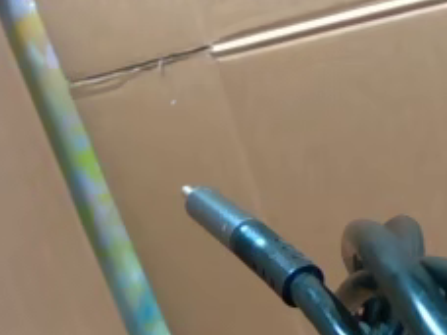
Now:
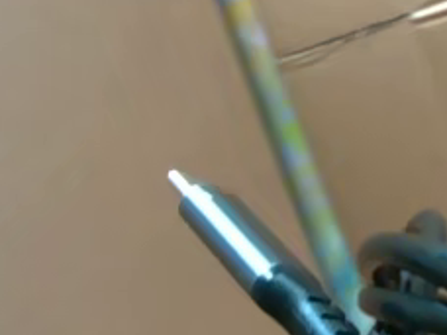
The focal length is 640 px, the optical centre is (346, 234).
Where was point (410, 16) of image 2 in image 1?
[210, 49]
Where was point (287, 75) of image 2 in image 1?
[80, 100]
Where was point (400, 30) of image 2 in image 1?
[200, 61]
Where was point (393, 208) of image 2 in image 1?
[195, 239]
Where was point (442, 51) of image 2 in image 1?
[242, 85]
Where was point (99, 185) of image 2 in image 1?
out of view
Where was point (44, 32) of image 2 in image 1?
out of view
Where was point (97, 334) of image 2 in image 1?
out of view
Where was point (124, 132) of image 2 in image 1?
out of view
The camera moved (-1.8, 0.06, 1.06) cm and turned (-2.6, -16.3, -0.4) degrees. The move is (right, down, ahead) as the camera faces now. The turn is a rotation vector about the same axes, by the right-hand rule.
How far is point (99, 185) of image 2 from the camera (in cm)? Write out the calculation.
Same point in image 1: out of view, so can't triangulate
Depth by eye ~ 63.7 cm
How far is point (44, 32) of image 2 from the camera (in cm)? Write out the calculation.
Same point in image 1: out of view, so can't triangulate
Depth by eye ~ 60.4 cm
